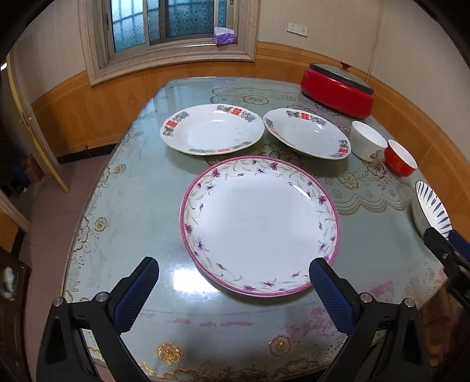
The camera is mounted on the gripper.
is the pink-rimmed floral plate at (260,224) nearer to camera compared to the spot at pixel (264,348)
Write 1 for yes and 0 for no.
0
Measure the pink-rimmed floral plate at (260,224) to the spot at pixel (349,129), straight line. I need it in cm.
48.1 cm
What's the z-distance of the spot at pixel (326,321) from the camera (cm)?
16.3 cm
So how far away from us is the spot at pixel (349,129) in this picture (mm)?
455 mm
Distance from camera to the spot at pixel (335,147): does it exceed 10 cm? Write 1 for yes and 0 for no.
1
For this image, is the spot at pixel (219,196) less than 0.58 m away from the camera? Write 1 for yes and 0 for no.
1
